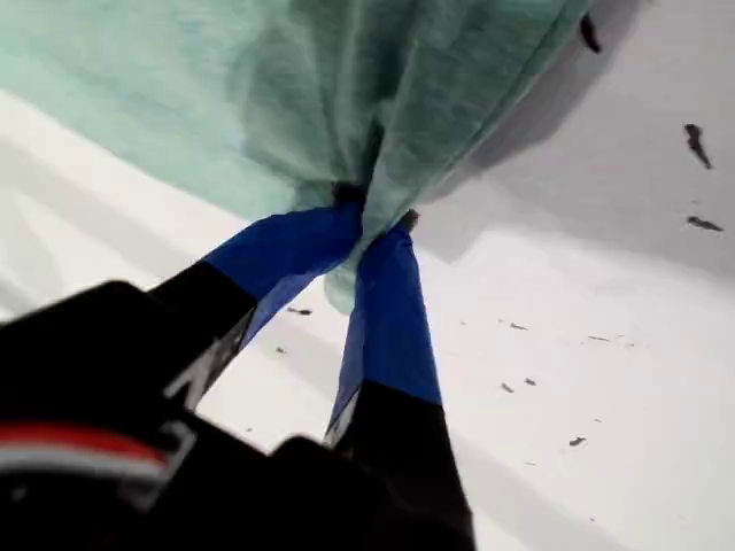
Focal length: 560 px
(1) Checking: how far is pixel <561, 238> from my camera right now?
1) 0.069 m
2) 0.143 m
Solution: 2)
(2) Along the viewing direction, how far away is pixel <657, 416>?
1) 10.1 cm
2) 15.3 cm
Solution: 2)
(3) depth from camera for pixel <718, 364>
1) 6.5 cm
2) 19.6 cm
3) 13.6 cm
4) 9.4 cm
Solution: 3)
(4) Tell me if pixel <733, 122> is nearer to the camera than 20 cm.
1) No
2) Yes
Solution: 2)
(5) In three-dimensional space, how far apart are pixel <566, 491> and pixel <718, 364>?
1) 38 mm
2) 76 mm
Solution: 2)
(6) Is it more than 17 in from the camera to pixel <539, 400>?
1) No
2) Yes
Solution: 1)
